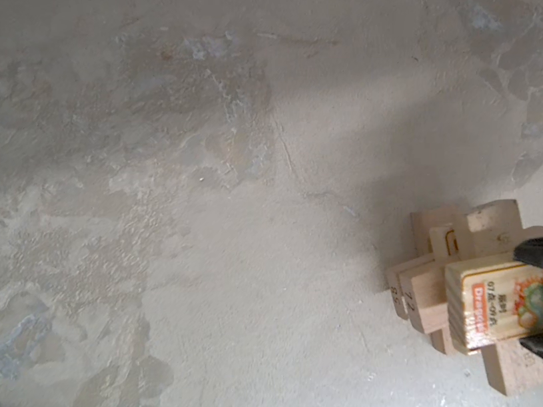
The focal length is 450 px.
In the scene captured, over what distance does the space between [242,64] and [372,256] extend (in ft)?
0.396

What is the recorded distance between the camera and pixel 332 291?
0.798ft

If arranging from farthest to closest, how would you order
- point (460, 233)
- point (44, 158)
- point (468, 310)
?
1. point (44, 158)
2. point (460, 233)
3. point (468, 310)

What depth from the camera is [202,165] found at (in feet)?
0.785

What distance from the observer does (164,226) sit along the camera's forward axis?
9.27 inches

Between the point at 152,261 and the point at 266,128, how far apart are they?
3.40 inches

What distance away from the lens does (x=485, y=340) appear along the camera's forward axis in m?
0.162

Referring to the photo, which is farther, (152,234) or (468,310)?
(152,234)

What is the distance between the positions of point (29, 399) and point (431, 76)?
10.29 inches

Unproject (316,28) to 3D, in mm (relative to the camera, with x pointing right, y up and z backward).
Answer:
(27, 91, -250)

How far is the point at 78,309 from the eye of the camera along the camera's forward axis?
0.752ft

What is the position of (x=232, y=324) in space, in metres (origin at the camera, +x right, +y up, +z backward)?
(-0.019, -0.059, -0.237)

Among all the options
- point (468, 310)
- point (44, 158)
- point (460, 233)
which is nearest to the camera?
point (468, 310)

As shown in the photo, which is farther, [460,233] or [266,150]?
[266,150]

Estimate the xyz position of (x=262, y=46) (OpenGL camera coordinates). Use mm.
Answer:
(-4, 79, -246)

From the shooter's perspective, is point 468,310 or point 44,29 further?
point 44,29

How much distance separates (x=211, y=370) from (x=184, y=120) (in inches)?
4.74

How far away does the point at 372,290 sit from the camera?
0.806 feet

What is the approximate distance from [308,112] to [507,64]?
5.16 inches

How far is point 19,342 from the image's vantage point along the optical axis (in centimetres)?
22.6

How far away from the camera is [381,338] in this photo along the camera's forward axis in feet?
0.804

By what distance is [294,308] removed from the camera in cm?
24.0

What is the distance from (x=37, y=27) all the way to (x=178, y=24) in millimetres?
66
